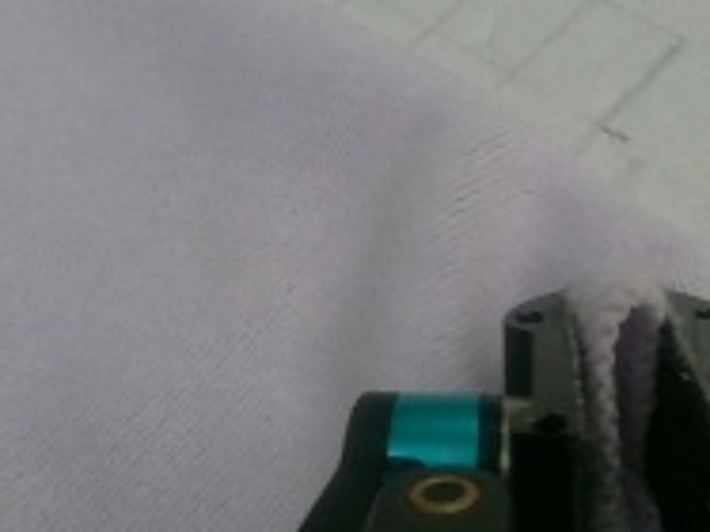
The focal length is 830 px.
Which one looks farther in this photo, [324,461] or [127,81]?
[127,81]

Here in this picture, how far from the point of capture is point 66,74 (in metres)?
0.16

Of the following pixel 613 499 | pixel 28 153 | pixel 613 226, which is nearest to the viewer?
pixel 613 499

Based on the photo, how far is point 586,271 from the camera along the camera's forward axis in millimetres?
107

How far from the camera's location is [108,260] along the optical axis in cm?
13.1

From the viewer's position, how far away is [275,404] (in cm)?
10.8

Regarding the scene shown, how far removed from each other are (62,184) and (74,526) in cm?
6.0

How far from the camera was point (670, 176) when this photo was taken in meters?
0.12

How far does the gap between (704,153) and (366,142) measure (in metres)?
0.05

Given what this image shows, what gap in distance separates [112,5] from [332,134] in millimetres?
59

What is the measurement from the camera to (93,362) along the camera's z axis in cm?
11.9

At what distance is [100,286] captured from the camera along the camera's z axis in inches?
5.05

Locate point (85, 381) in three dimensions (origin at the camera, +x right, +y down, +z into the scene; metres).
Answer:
(-0.035, 0.016, 0.117)

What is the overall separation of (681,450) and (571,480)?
0.57 inches

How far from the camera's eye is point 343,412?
105 mm

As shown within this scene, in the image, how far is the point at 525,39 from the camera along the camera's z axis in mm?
148

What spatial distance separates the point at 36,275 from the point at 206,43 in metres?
0.05

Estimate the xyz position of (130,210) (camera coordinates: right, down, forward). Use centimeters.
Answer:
(-3.3, -0.8, 13.7)

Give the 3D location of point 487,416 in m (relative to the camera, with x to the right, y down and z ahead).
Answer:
(0.013, 0.015, 0.082)

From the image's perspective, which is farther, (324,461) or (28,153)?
(28,153)

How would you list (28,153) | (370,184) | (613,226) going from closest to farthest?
1. (613,226)
2. (370,184)
3. (28,153)

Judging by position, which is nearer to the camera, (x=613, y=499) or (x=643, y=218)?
(x=613, y=499)

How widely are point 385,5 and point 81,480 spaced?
10.0cm
